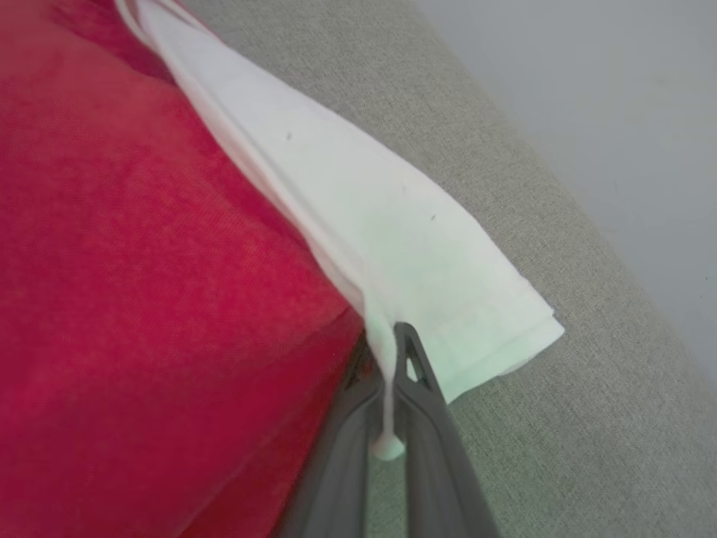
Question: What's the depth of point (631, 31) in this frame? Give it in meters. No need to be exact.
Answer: 0.27

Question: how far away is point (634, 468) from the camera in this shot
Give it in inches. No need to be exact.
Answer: 7

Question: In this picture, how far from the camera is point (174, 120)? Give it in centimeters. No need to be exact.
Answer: 15

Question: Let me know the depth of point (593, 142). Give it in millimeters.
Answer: 341

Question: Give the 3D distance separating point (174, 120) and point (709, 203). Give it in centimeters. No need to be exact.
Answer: 41

